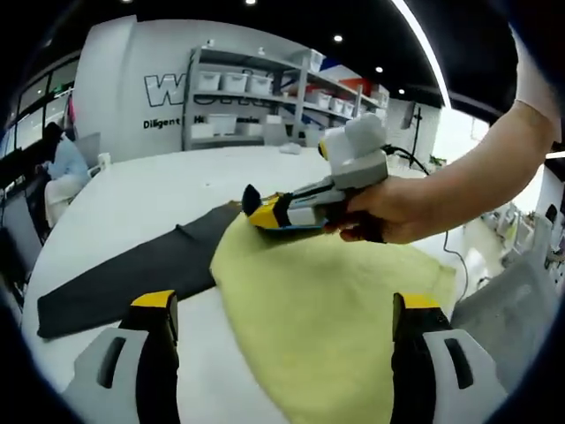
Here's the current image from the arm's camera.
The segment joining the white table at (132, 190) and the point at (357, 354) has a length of 59.9 centimetres.
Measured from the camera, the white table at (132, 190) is 39.5 centimetres away.
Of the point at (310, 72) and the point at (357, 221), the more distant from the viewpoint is the point at (310, 72).
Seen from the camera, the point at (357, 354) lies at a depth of 13.5 centimetres.
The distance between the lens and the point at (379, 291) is 21.3 centimetres.
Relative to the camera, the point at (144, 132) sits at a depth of 174.8 centimetres.
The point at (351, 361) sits 12.8 centimetres from the camera.
